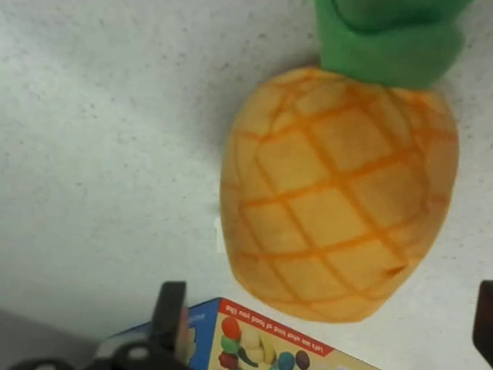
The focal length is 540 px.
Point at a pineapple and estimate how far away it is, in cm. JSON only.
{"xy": [338, 196], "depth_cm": 16.3}
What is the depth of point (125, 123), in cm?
23.9
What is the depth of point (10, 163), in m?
0.282
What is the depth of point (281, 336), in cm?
42.6
